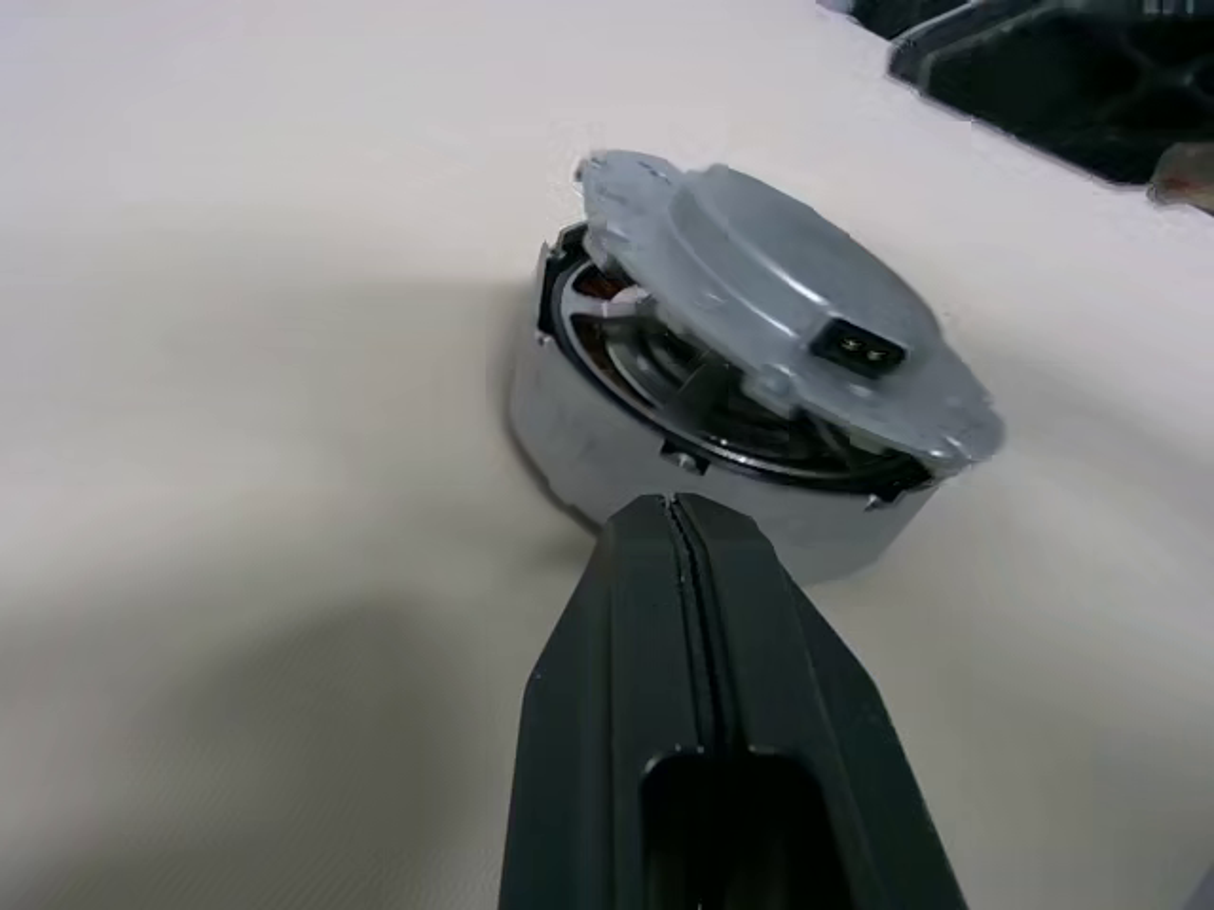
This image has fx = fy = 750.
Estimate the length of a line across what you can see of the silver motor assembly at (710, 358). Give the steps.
Actual size ≈ 8.4 cm
Edge pixels: (537, 307), (997, 444)
Size in the image = √((997 - 537)² + (444 - 307)²) = 480 px
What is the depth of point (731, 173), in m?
0.142
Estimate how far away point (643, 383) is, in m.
0.129
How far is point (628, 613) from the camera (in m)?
0.064
